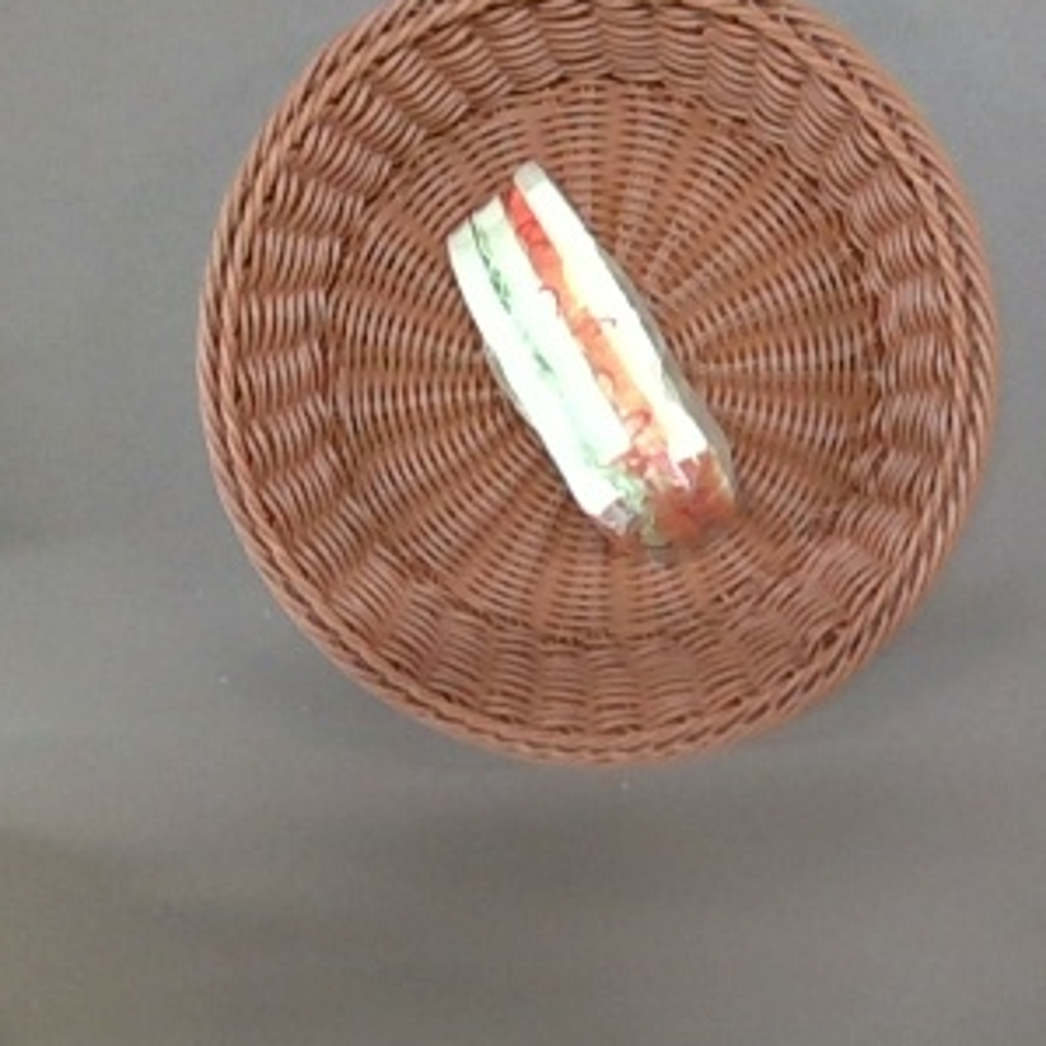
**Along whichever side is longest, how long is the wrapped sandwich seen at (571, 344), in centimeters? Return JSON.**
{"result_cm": 13.1}

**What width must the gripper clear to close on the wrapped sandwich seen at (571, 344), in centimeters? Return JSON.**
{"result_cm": 5.2}

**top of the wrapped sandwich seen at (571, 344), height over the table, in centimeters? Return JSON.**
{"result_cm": 12.9}

